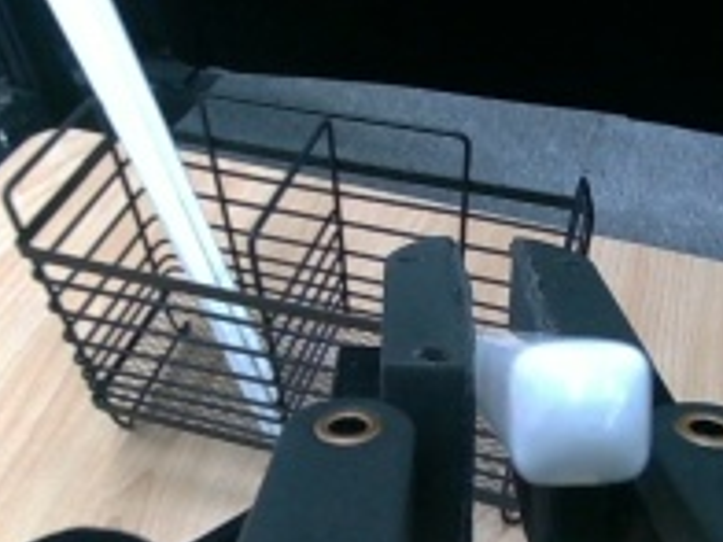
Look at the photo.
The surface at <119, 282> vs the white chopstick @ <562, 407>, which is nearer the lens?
white chopstick @ <562, 407>
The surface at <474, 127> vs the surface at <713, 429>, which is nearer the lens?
surface at <713, 429>
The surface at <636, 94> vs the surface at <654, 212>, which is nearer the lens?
surface at <636, 94>
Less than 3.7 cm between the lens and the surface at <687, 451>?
nope
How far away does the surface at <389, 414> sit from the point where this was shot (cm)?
7.7
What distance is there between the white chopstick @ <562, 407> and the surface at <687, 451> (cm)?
1.2
